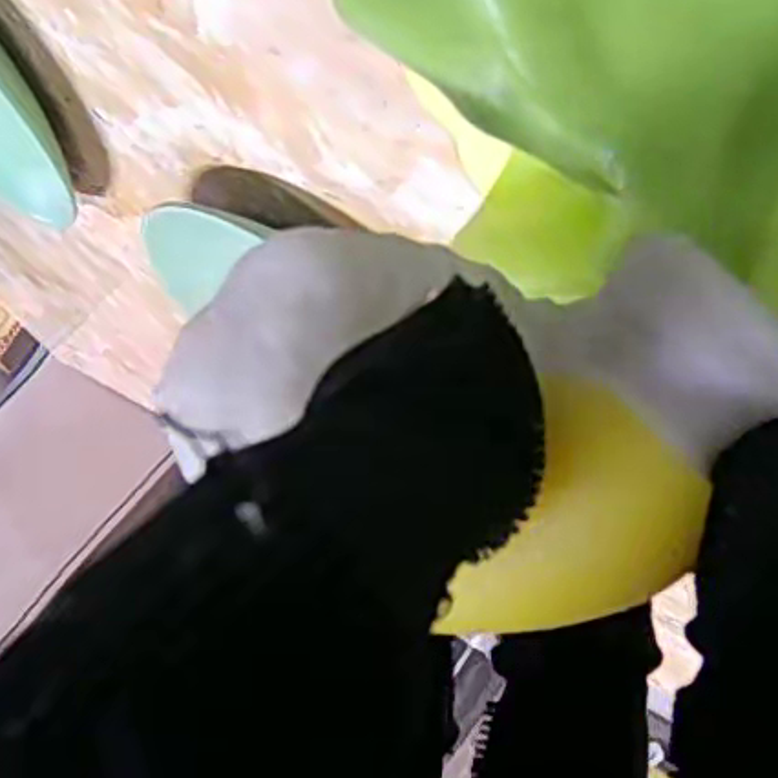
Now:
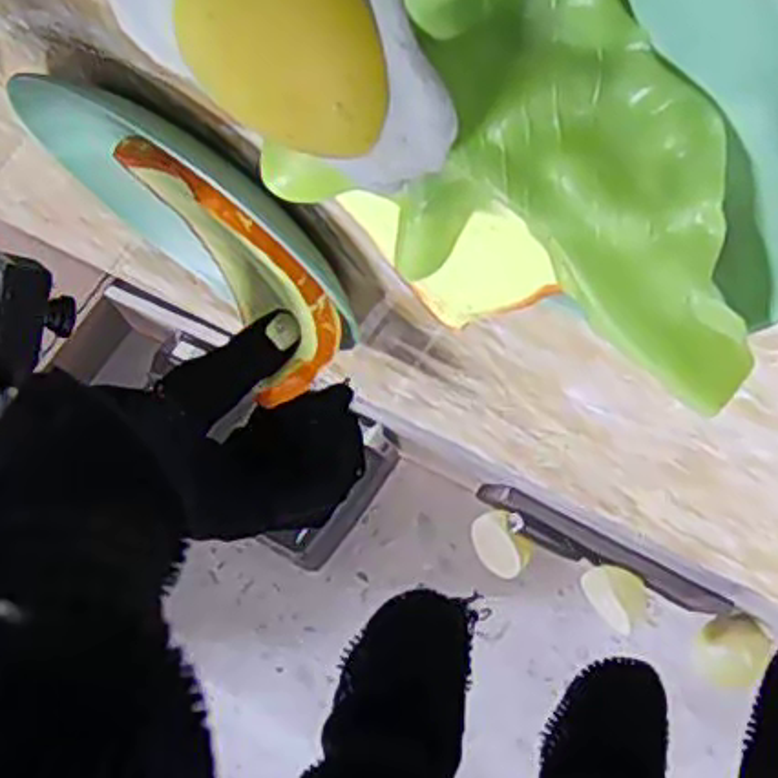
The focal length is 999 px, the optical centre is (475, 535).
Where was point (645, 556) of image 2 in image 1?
out of view
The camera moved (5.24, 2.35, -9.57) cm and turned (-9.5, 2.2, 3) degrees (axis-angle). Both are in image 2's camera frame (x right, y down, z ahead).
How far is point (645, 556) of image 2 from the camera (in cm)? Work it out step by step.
Same point in image 1: out of view, so can't triangulate
Estimated depth ≈ 58.7 cm
